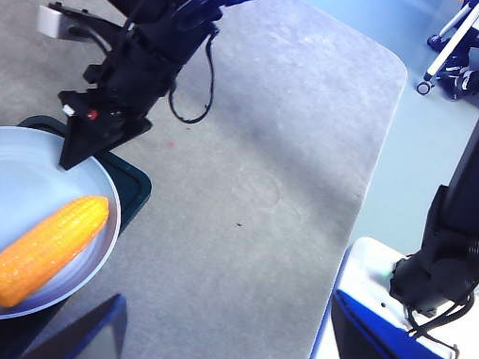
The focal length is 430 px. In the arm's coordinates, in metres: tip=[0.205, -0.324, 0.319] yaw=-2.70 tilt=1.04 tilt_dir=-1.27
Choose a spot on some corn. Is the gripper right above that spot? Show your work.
Corn: at (42, 250)
Where the gripper would land: below the picture
Error right in the picture ≈ -0.113 m
Error up in the picture ≈ 0.147 m
Picture right, in the arm's axes = (cos(yaw), sin(yaw)) = (cos(-2.70), sin(-2.70)) = (-0.904, -0.427)
Picture up, in the arm's axes = (-sin(yaw), cos(yaw)) = (0.427, -0.904)
Move = error right * picture right + error up * picture up = -0.113 * (-0.904, -0.427) + 0.147 * (0.427, -0.904) = (0.165, -0.085) m
Goal = tip + move = (0.205, -0.324) + (0.165, -0.085) = (0.370, -0.409) m
Distance to move = sqrt(0.165^2 + (-0.085)^2) = 0.186 m
Lined up (within 0.02 m)? 0.186 >= 0.02, so no
